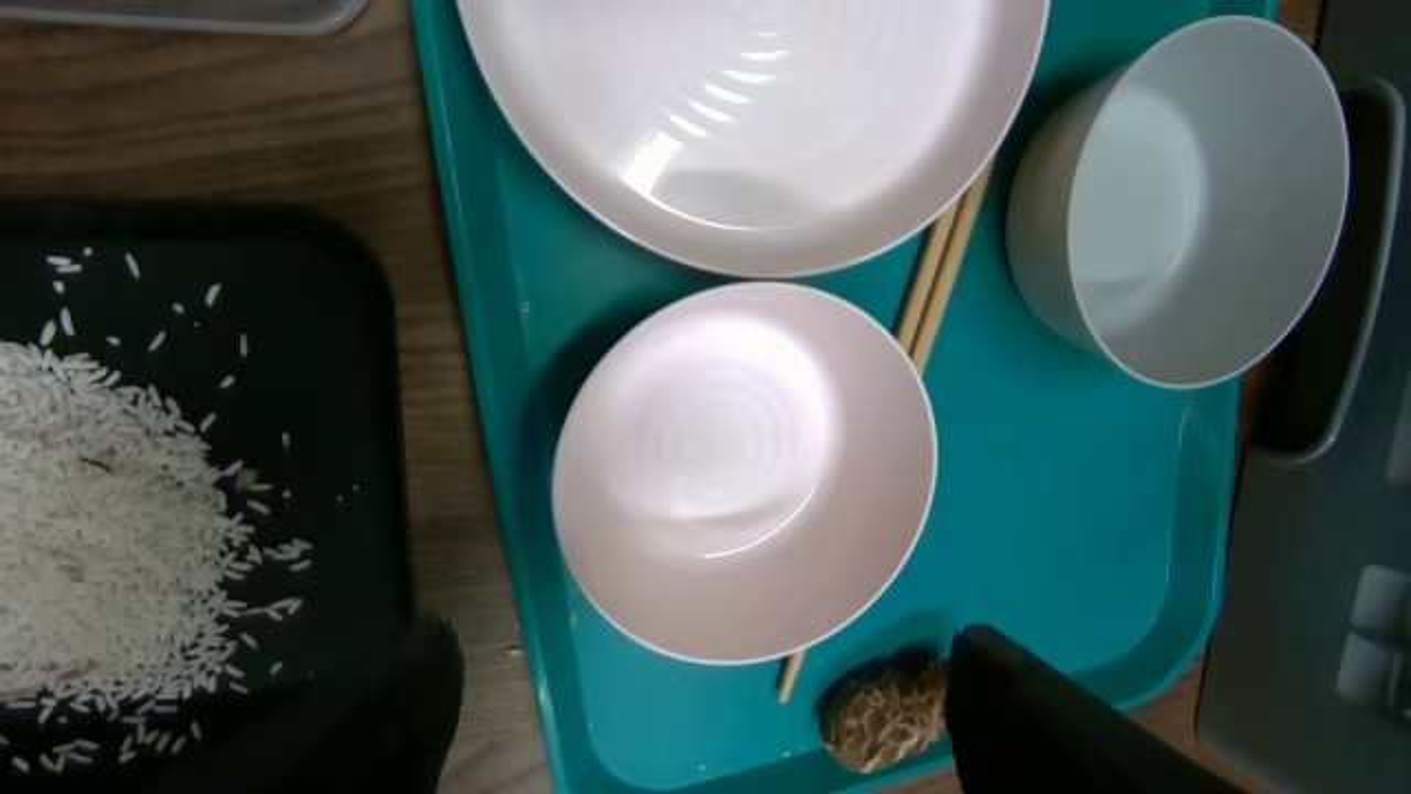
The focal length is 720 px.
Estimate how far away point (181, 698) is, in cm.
22.9
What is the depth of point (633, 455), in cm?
23.9
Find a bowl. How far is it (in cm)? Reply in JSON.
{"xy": [746, 459], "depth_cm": 25.4}
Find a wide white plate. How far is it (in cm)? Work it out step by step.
Position in the image: (766, 131)
Endpoints: (521, 138), (1002, 138)
Span in pixels = 1002 - 521 = 481 px
Physical span: about 15.5 cm
Distance from the camera = focal length * physical span / span in pixels = 720 * 15.5 / 481 = 23.2 cm
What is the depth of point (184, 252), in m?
0.203
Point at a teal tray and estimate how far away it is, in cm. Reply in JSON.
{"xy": [1070, 552], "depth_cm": 31.3}
